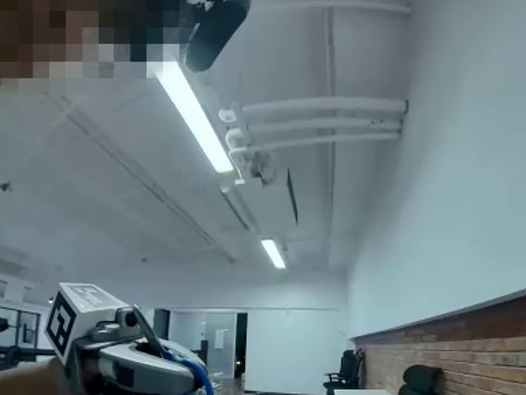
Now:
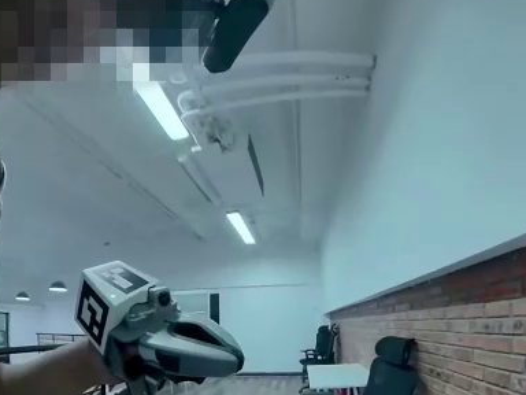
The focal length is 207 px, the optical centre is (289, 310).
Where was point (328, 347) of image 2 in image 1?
[352, 372]
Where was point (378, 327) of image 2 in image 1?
[406, 355]
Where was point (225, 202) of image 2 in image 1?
[261, 230]
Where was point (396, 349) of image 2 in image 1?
[423, 377]
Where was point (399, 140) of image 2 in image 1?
[430, 185]
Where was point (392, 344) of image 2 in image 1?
[420, 373]
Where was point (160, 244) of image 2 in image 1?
[194, 264]
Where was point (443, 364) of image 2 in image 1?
[466, 392]
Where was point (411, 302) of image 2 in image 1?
[438, 334]
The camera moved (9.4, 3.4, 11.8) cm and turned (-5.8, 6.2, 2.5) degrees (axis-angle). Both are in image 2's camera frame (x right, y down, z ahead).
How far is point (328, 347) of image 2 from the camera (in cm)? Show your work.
Same point in image 1: (352, 372)
Lens distortion: small
With the camera's turn undone = (352, 372) rotated by (5.8, -6.2, -2.5) degrees = (329, 346)
Shift in x = 329 - 328 = 1 px, too small to triangulate
Estimated depth ≈ 364.0 cm
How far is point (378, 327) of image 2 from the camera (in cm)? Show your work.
Same point in image 1: (406, 355)
Lens distortion: too large to triangulate
Estimated depth ≈ 167.1 cm
